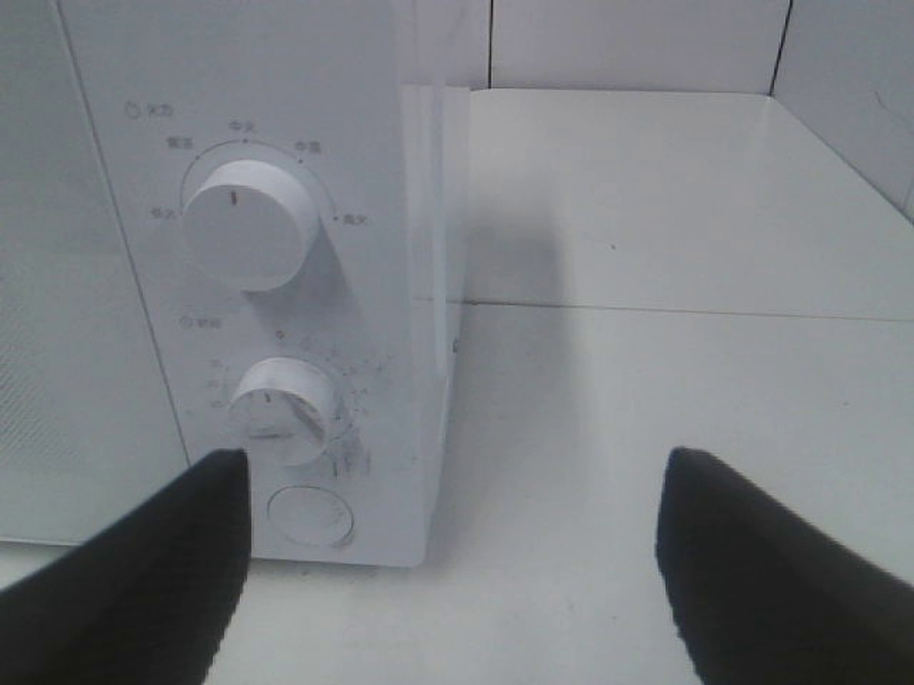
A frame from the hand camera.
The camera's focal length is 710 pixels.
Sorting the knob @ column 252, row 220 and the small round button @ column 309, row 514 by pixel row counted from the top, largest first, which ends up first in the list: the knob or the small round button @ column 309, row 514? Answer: The small round button
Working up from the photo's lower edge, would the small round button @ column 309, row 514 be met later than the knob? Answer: No
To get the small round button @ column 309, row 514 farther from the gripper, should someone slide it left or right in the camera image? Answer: Left
